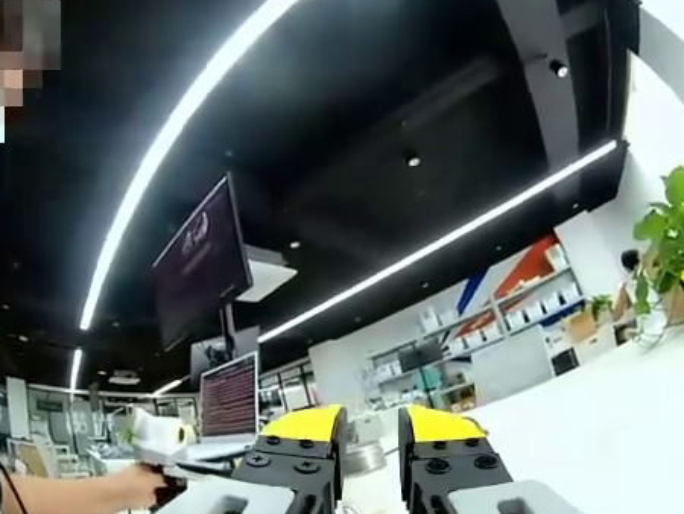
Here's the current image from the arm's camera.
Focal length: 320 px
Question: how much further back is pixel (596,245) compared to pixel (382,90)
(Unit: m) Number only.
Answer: 1.73

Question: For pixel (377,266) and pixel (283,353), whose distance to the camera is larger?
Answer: pixel (283,353)

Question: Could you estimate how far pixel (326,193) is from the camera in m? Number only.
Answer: 3.13

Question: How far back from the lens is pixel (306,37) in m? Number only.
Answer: 1.73

